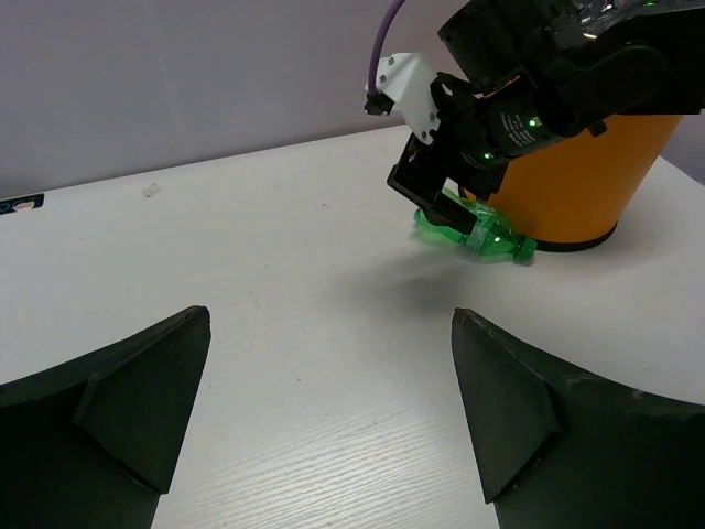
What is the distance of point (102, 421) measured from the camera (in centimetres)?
8.5

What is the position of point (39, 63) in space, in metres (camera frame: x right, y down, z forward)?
(-0.382, -0.257, 0.536)

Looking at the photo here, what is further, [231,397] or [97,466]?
[231,397]

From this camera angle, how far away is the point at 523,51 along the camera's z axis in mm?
291

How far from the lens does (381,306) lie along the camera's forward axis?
514 mm

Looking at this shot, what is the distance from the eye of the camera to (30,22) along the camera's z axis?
50.6 cm

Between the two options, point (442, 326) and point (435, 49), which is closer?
point (442, 326)

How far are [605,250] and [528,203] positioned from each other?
0.139m

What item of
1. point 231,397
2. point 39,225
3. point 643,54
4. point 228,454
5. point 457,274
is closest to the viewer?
point 643,54

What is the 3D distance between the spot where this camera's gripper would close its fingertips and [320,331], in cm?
34.7

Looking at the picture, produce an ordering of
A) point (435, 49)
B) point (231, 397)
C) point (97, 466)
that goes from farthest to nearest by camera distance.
1. point (435, 49)
2. point (231, 397)
3. point (97, 466)

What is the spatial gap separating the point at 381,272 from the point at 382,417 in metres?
0.188

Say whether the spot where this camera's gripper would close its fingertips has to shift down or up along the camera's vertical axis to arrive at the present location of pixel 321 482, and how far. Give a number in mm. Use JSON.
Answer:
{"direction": "down", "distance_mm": 175}

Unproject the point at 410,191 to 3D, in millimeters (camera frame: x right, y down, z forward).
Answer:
(60, -71, 396)

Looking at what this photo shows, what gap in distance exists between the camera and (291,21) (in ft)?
1.988

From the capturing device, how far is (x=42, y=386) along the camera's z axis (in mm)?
78

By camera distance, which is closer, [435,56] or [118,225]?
[118,225]

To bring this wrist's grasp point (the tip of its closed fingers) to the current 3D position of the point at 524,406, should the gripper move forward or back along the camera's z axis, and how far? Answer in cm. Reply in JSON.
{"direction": "back", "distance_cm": 6.1}

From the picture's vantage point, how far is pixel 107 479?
0.087 metres

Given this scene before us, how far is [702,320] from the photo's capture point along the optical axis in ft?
1.663

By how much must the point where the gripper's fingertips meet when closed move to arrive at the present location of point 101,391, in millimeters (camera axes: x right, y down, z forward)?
(-43, 8, -65)

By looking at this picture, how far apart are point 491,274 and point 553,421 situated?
0.498m

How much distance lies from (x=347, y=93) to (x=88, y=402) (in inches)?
27.95

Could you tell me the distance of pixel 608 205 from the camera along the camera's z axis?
0.532 metres

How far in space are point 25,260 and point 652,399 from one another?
2.210 feet

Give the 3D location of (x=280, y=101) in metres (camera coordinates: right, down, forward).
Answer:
(-0.101, -0.265, 0.684)

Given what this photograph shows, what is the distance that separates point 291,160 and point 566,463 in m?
0.681
